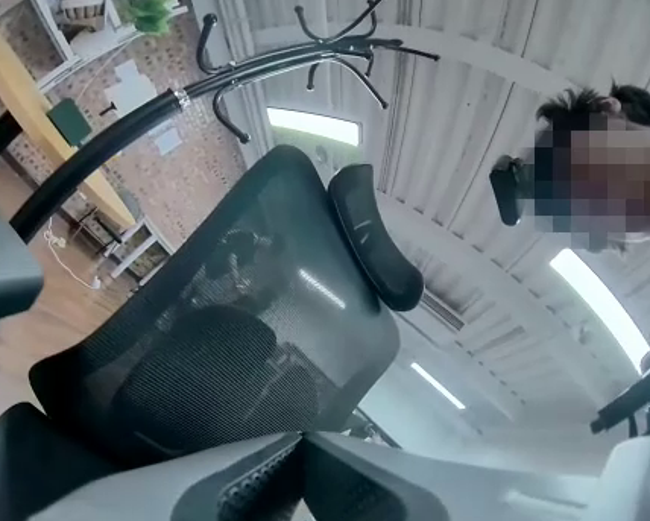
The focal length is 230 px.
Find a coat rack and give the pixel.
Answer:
[306,58]

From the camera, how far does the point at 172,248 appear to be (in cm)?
260.6

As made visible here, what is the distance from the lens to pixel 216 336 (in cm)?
24.2

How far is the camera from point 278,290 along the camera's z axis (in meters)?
0.32

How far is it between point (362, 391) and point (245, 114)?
10.664 ft

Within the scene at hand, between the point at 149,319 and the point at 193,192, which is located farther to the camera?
the point at 193,192

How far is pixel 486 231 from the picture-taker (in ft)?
6.32

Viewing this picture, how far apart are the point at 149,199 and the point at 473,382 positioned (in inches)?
191.22

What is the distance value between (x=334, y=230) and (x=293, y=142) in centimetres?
275.8

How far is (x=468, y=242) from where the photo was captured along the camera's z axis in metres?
2.12

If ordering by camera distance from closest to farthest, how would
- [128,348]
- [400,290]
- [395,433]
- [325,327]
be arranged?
[128,348]
[325,327]
[400,290]
[395,433]

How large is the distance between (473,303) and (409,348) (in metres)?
1.50

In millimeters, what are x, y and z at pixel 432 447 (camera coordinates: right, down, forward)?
(1987, 3090, 2998)

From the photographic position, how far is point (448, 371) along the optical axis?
3.05 meters

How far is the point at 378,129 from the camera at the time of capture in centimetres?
213.8

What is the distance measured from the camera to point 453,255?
2158mm

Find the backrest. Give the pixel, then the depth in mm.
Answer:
[228, 348], 250 mm

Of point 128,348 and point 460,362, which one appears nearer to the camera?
point 128,348

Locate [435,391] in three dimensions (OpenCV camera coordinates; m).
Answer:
(1.899, 2.066, 3.261)
